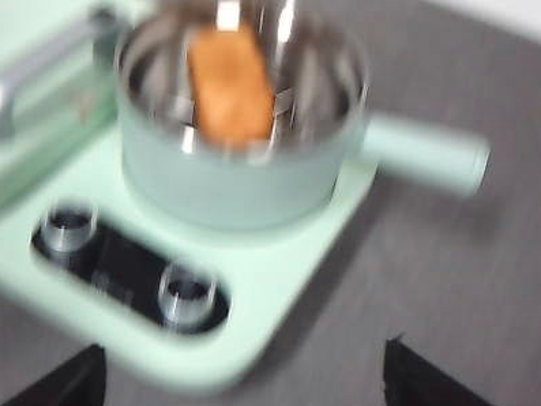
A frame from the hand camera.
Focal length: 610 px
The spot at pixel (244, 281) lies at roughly 37.7 centimetres from the camera.
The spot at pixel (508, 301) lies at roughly 46.2 centimetres from the camera.
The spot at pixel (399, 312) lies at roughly 44.3 centimetres from the camera.
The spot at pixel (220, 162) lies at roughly 33.8 centimetres from the camera.
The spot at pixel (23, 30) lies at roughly 44.6 centimetres from the camera.
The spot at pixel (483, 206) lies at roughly 51.9 centimetres from the camera.
